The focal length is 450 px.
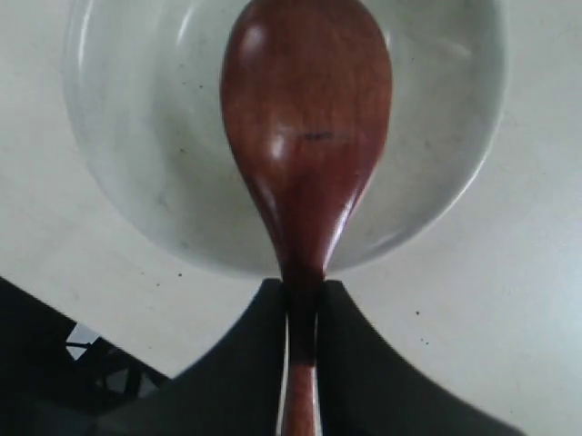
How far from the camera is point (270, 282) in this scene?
0.394 feet

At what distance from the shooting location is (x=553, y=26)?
18.0 centimetres

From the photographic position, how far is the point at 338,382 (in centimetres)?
8.0

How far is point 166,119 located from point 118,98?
2.8 cm

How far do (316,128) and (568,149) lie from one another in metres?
0.153

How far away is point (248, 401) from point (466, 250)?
18.8cm

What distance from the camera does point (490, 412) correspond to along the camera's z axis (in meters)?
0.286

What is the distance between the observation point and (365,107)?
114mm

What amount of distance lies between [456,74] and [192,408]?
128 mm

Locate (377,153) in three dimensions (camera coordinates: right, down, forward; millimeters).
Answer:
(23, -13, 120)

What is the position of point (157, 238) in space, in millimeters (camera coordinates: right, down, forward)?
(-44, 13, 148)

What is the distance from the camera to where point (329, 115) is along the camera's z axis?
0.363 ft

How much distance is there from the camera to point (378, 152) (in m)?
0.120

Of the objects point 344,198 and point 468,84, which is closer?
point 344,198

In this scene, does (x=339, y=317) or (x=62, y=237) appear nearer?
(x=339, y=317)

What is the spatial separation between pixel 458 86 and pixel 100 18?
0.360 feet

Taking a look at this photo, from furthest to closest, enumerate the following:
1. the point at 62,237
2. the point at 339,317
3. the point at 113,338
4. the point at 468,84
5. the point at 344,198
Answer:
the point at 113,338, the point at 62,237, the point at 468,84, the point at 344,198, the point at 339,317

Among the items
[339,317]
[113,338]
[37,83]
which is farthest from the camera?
[113,338]

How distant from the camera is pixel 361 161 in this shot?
0.116 metres

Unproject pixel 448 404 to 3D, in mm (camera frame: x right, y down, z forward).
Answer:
(22, 29, 64)

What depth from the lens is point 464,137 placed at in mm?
148

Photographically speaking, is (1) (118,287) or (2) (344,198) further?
(1) (118,287)

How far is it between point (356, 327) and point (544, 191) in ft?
0.543
